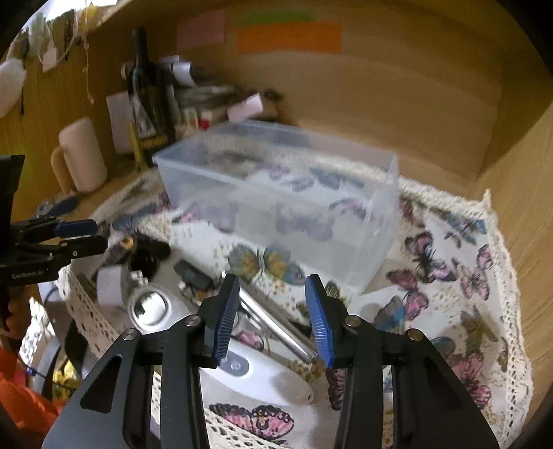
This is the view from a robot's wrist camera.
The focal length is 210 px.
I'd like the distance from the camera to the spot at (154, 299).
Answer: Estimated at 13.5 cm.
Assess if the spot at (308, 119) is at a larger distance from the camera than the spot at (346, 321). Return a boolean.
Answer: true
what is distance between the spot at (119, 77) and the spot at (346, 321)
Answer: 58.3 cm or so.
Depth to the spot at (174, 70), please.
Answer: It's about 27.6 cm away.
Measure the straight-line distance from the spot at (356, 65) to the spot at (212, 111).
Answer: Somewhere around 27.1 cm.
